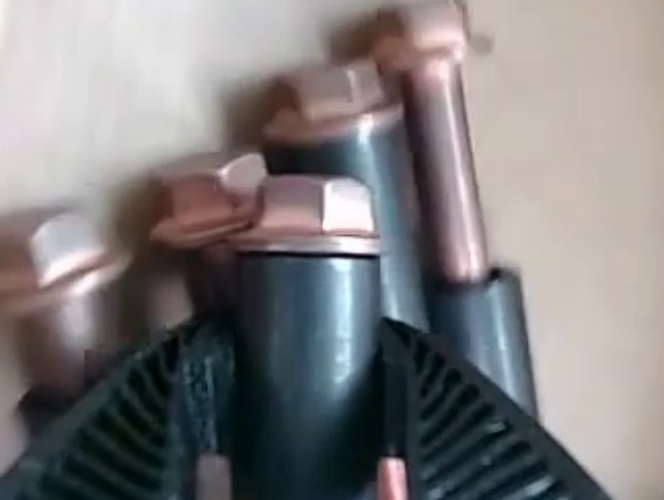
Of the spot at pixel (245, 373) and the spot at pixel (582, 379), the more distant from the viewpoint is the spot at pixel (582, 379).
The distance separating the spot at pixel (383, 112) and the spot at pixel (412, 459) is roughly 8.1 centimetres.
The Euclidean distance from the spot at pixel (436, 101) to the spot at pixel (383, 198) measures 2.4 centimetres.
